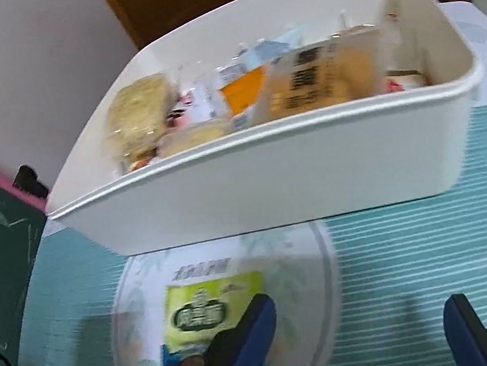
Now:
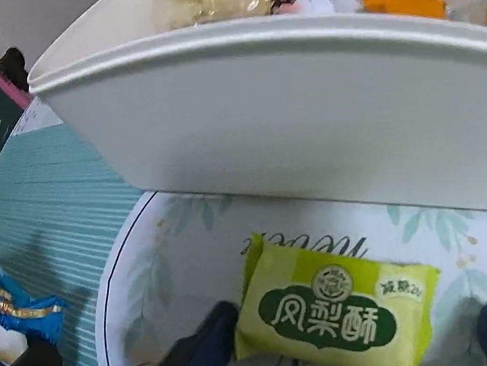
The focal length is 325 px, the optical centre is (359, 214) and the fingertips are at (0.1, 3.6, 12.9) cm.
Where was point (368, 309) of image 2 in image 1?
[216, 305]
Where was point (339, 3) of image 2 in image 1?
[214, 100]
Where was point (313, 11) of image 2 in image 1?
[195, 115]
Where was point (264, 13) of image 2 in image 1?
[162, 133]
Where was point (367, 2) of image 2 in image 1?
[225, 95]
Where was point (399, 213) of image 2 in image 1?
[248, 238]
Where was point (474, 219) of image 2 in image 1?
[291, 230]
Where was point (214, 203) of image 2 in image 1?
[162, 255]
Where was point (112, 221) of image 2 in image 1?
[114, 279]
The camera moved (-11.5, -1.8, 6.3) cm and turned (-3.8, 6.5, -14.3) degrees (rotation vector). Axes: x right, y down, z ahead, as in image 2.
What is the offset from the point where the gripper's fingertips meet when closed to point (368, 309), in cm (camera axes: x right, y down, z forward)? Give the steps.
Match in image 1: (216, 305)
Lens distortion: too large to triangulate
Estimated depth ~ 10.0 cm
Right of the camera = (x - centre x) * depth / focal length = (368 - 359) * 10.0 / 325 = 0.3 cm
Down from the camera = (y - centre y) * depth / focal length = (309 - 214) * 10.0 / 325 = 2.9 cm
From the fingertips = (right, down, depth) - fingertips = (0.3, 2.9, 10.0) - (0.1, 3.6, 12.9) = (0.2, -0.7, -2.9) cm
Would the fingertips close on that exact spot? maybe
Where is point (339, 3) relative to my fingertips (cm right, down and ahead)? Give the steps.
Match in image 1: (214, 100)
Lens distortion: too large to triangulate
Estimated depth ~ 17.5 cm
Right of the camera ~ -1.3 cm
Down from the camera ~ -13.4 cm
From the fingertips = (right, down, depth) - fingertips = (-1.3, -13.4, 17.5) - (0.1, 3.6, 12.9) = (-1.4, -17.0, 4.6) cm
Would the fingertips close on that exact spot? no
